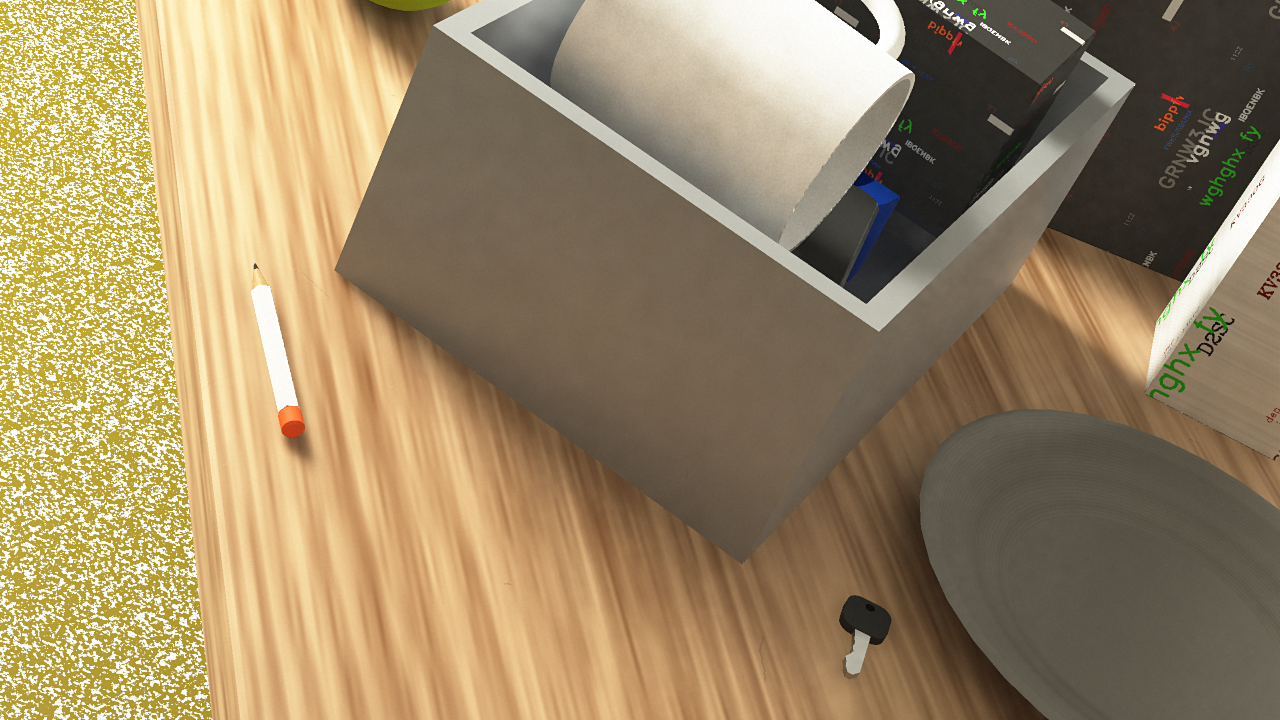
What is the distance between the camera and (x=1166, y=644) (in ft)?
3.174

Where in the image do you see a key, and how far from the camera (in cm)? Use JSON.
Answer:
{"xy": [862, 630], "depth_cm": 89.9}

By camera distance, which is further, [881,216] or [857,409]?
[881,216]

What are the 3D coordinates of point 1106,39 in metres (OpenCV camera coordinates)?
(0.222, -0.153, 1.137)

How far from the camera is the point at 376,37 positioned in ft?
3.577

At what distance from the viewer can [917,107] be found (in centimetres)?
103.5

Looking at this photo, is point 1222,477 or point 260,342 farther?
point 1222,477

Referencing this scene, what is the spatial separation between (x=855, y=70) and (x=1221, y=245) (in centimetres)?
30.0

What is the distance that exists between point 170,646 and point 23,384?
26.0cm

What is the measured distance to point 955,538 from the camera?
3.107 ft

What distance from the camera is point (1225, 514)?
3.406 feet

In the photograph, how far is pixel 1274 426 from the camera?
3.630 feet

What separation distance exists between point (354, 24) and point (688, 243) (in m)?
0.295

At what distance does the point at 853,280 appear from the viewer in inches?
42.77

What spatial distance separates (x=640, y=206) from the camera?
2.841ft

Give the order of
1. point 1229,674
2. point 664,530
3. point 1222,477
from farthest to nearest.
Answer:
point 1222,477 → point 1229,674 → point 664,530

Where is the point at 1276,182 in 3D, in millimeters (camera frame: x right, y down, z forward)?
(285, -79, 1067)

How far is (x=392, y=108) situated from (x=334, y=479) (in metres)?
0.249
